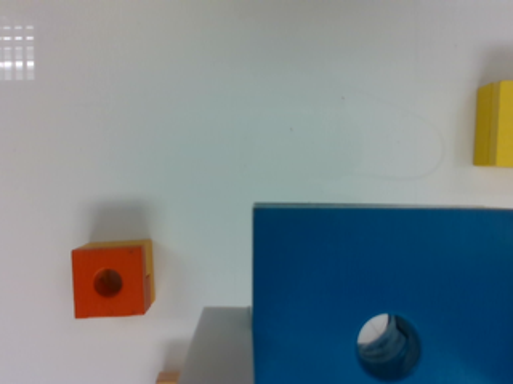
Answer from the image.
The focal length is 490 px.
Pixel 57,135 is zero centimetres above the table.
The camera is thirty-one centimetres above the table.
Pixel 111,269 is three centimetres above the table.
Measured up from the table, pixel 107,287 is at two centimetres.
